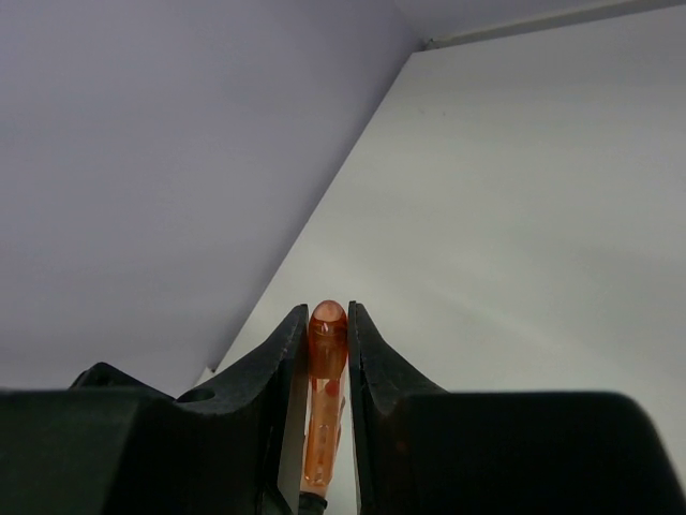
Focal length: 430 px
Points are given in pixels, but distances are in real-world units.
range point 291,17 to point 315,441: 662 millimeters
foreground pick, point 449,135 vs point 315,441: point 315,441
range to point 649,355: 314 millimeters
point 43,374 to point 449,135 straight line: 700 millimeters
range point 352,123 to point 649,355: 584 millimeters
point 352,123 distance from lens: 757 millimeters
